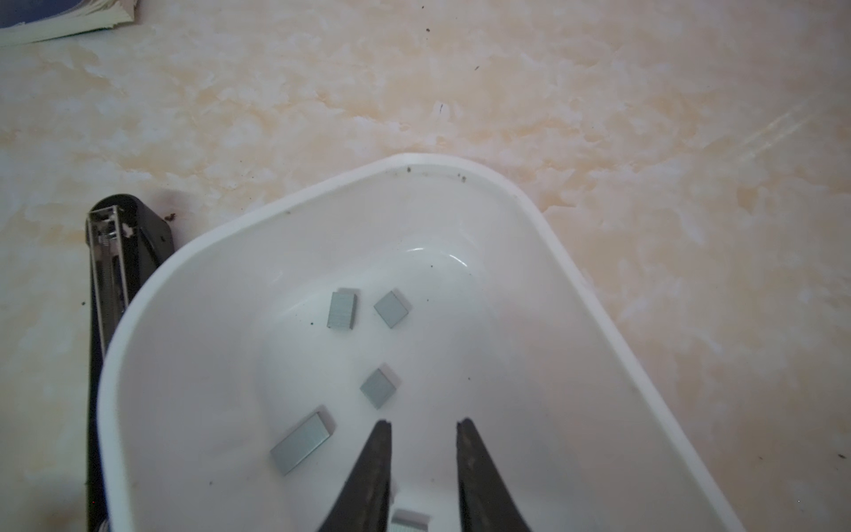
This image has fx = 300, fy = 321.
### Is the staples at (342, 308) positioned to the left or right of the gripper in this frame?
Pretty sure it's left.

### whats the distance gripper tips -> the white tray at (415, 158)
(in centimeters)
9.9 centimeters from the fingertips.

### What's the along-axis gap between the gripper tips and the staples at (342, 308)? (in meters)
0.075 meters from the fingertips.

